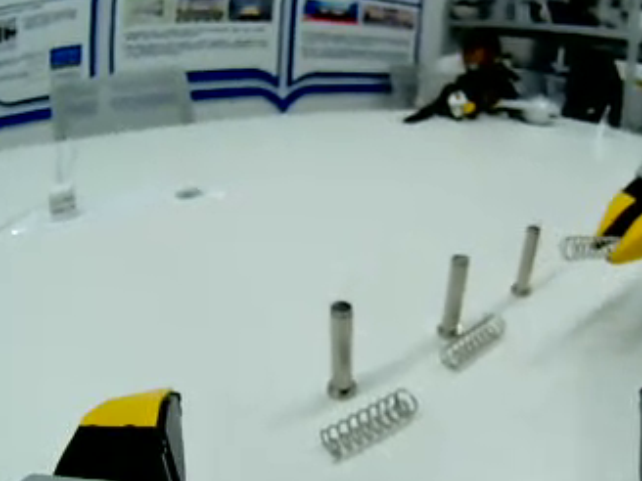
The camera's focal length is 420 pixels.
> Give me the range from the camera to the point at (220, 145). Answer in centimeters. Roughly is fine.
approx. 79 cm
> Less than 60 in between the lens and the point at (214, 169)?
yes
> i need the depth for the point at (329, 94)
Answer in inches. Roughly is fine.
approx. 97 in
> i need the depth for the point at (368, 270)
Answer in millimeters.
approx. 356 mm
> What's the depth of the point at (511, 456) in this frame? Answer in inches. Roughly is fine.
approx. 7 in
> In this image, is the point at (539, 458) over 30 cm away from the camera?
no
